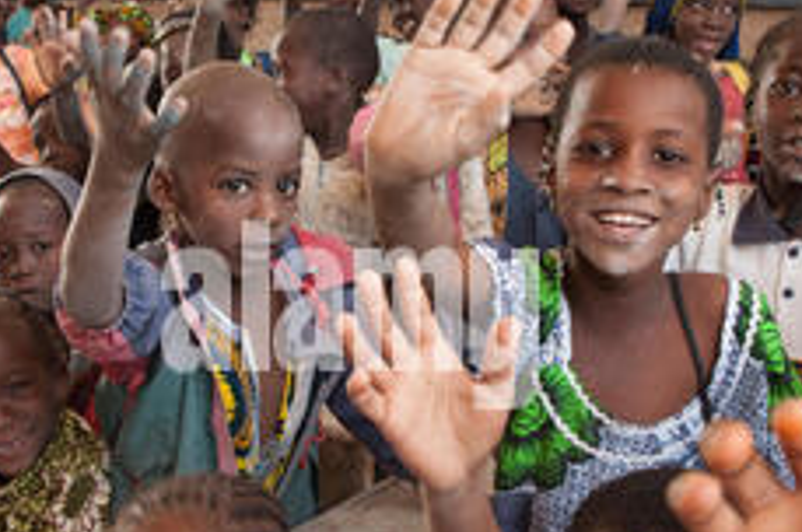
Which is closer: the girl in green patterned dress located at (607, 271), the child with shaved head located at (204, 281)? girl in green patterned dress
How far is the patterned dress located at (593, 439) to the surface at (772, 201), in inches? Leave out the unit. 22.3
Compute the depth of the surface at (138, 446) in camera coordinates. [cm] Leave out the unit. 129.0
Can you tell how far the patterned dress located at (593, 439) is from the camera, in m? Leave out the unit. 1.045
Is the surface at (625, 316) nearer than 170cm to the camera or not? Yes.
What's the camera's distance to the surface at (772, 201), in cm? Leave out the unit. 143.3
